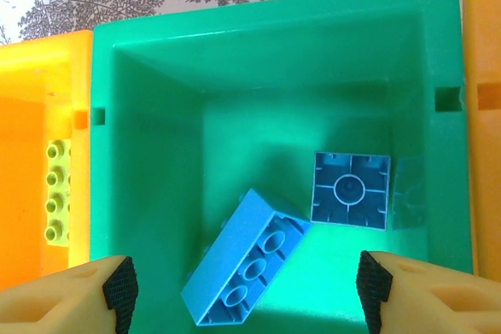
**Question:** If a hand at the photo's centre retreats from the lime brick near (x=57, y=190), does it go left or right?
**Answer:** right

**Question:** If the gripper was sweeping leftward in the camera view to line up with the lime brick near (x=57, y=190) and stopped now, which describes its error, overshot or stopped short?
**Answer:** stopped short

